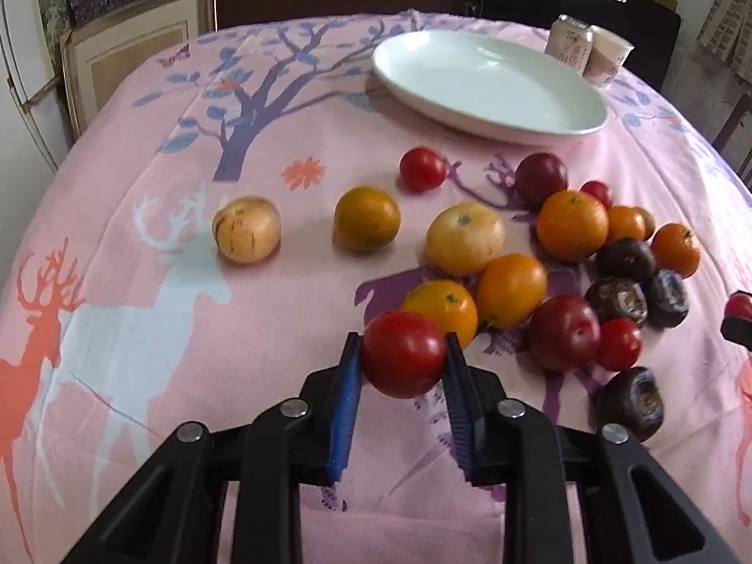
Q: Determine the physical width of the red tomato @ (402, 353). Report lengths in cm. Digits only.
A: 2.7
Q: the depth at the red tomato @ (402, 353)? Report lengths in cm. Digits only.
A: 10.7
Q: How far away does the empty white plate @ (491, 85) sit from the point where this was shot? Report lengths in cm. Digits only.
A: 34.6
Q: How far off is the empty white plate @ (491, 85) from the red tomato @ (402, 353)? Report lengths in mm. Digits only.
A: 344
